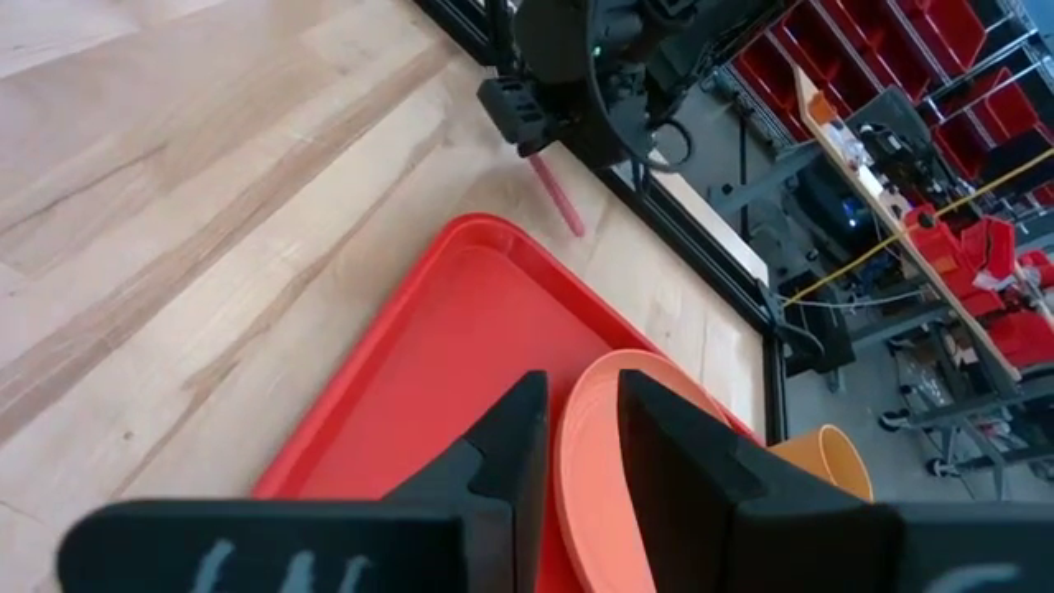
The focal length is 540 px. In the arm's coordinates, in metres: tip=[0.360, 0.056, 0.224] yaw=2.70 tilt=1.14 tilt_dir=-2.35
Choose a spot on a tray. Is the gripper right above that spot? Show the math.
Tray: pixel (412, 410)
Spot straight below the gripper: (275, 576)
Gap right in the image ≈ 0.054 m
Gap up in the image ≈ 0.102 m
Image right, in the arm's axes = (cos(yaw), sin(yaw)) = (cos(2.70), sin(2.70)) = (-0.904, 0.427)
Image up, in the arm's axes = (-sin(yaw), cos(yaw)) = (-0.427, -0.904)
Move = gap right × image right + gap up × image up = 0.054 × (-0.904, 0.427) + 0.102 × (-0.427, -0.904) = (-0.092, -0.069) m
New position = tip + move = (0.360, 0.056) + (-0.092, -0.069) = (0.268, -0.013) m
Distance to move = √((-0.092)² + (-0.069)²) = 0.115 m
Lined up (within 0.02 m)? 0.115 ≥ 0.02, so no
